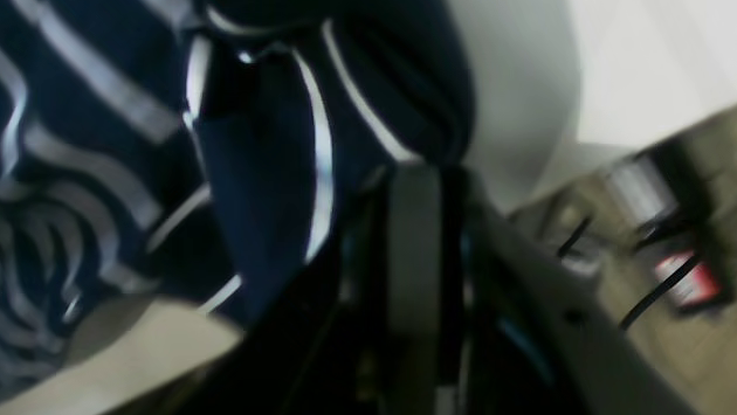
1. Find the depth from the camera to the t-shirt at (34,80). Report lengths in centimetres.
around 21.9 centimetres
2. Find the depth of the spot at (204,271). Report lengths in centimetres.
around 23.4 centimetres
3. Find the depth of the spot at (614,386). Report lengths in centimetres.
around 6.4 centimetres
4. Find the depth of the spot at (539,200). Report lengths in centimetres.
around 16.7 centimetres
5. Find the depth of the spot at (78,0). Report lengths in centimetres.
around 19.4 centimetres
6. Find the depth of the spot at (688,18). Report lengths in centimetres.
around 13.4 centimetres
